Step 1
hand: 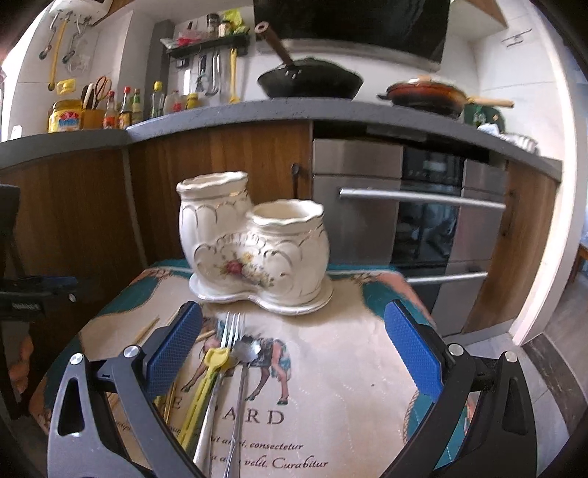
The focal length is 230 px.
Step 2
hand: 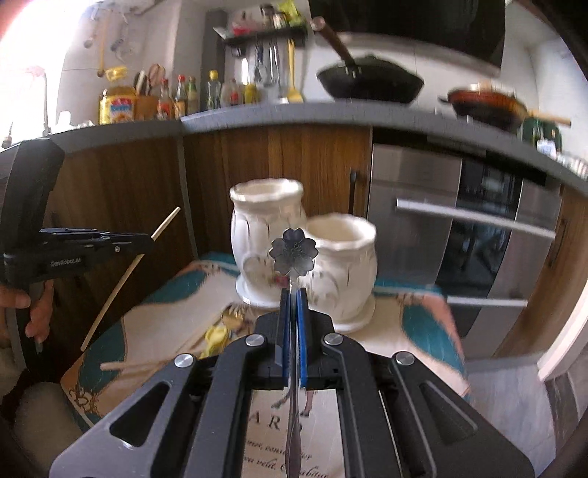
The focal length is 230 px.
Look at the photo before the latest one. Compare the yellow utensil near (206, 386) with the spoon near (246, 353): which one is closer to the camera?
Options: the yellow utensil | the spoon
the yellow utensil
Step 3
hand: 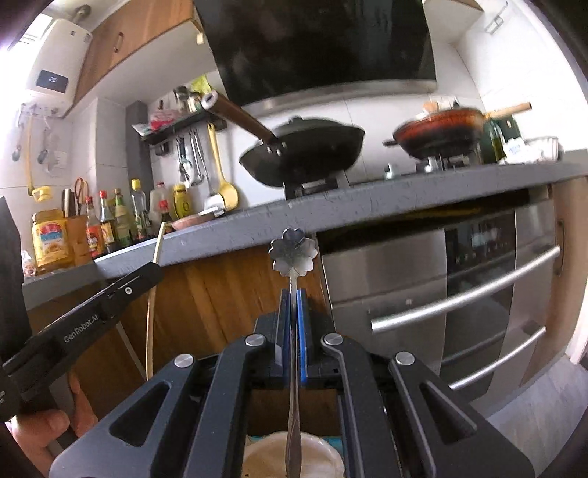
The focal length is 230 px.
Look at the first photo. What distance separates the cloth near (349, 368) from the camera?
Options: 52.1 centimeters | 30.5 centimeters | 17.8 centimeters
17.8 centimeters
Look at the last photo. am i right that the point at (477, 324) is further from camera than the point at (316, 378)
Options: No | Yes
Yes
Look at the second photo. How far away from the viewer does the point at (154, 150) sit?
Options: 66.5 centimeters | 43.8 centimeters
43.8 centimeters
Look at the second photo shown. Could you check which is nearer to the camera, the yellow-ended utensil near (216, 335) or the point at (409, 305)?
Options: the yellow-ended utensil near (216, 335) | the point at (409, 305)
the yellow-ended utensil near (216, 335)
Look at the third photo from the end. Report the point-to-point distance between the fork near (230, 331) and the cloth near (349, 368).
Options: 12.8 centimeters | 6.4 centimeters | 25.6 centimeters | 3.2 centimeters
12.8 centimeters
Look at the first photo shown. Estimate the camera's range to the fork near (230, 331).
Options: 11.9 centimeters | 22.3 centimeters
22.3 centimeters
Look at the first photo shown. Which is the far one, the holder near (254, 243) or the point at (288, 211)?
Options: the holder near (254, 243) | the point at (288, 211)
the point at (288, 211)
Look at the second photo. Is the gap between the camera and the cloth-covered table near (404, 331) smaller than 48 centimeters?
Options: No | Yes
Yes
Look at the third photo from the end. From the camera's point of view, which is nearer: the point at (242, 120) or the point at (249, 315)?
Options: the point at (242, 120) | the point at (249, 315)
the point at (249, 315)
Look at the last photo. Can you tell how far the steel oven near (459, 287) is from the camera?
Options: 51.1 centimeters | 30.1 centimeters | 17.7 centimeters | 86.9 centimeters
30.1 centimeters
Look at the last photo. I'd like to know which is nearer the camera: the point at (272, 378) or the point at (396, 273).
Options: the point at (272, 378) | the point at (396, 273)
the point at (272, 378)
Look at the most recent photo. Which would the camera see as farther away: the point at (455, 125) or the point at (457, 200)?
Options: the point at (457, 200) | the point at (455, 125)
the point at (455, 125)
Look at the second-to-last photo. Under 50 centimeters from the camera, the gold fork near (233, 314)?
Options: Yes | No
Yes
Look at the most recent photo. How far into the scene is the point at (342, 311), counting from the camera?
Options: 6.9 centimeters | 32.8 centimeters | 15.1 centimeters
32.8 centimeters
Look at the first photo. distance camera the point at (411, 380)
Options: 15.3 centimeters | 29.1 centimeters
15.3 centimeters
